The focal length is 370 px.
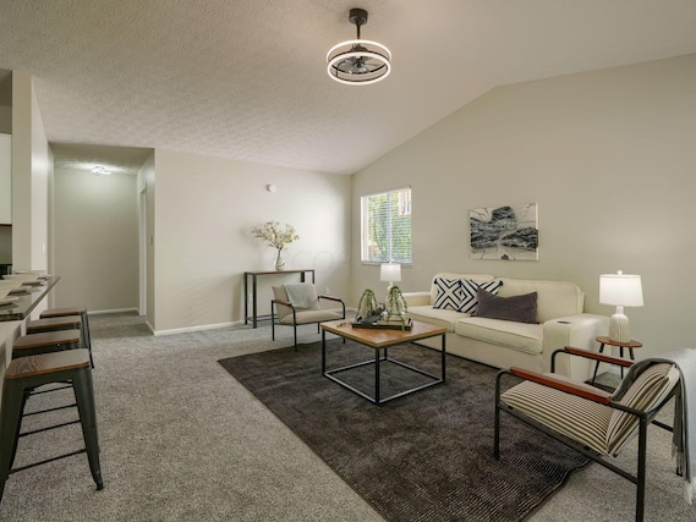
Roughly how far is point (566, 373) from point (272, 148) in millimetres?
4506

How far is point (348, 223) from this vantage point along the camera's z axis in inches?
270

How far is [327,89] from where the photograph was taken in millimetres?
4000

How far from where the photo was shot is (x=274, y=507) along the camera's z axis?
1.74 meters

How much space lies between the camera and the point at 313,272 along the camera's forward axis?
6.29 meters

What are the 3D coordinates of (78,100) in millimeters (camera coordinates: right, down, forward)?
(-2711, -1614, 3683)

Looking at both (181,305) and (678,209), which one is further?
(181,305)

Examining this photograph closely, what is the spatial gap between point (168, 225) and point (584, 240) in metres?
5.06

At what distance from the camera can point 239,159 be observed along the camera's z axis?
560 cm

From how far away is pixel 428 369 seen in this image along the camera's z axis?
3603 millimetres

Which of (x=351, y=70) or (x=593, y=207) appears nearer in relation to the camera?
(x=351, y=70)

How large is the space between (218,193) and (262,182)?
741 millimetres

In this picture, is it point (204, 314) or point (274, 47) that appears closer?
point (274, 47)

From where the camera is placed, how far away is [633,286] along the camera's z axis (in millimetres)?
2893

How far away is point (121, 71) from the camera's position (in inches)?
130

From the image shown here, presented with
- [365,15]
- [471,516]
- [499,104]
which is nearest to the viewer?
[471,516]

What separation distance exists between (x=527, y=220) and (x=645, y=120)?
134 centimetres

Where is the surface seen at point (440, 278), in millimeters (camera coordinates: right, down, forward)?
(1232, 227, 4854)

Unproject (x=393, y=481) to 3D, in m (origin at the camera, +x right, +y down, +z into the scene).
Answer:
(0.24, 1.16, 1.93)

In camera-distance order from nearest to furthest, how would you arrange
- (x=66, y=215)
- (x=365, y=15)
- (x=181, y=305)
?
(x=365, y=15)
(x=181, y=305)
(x=66, y=215)

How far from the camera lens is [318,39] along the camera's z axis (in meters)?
3.17

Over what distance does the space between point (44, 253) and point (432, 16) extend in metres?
4.55

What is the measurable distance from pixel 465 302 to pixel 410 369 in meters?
1.25
